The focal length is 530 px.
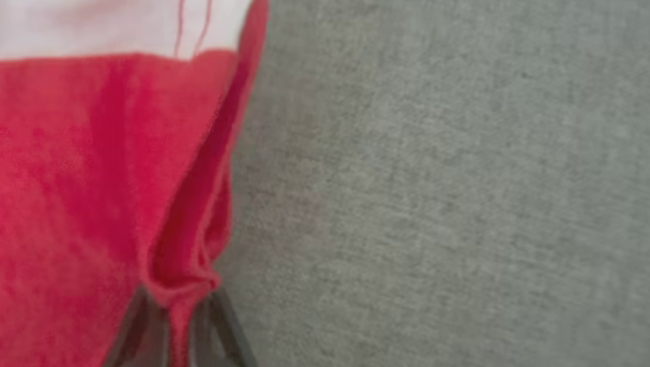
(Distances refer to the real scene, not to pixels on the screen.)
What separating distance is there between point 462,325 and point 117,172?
7.2cm

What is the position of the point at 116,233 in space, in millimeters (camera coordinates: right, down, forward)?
(-40, 9, 96)

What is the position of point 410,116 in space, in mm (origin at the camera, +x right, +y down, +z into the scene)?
(16, -12, 110)

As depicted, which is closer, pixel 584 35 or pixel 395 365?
pixel 395 365

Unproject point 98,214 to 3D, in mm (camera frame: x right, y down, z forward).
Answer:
(-44, 5, 97)

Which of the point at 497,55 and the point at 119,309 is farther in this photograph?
the point at 497,55

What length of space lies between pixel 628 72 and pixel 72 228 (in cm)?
11.2

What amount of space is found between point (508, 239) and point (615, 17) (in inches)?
2.00

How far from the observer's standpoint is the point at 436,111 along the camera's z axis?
111 mm

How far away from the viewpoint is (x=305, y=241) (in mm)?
100

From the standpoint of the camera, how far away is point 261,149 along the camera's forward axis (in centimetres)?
10.3

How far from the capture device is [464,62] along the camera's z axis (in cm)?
11.5

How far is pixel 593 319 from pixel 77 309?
3.77 inches

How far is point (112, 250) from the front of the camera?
0.095 m

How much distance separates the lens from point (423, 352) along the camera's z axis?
0.323ft

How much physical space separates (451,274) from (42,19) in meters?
0.095

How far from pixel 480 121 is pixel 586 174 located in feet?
0.072

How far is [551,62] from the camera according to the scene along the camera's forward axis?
0.387 ft

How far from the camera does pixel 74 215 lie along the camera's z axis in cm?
9.5

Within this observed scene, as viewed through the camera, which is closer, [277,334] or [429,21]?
[277,334]

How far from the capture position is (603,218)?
11.1cm
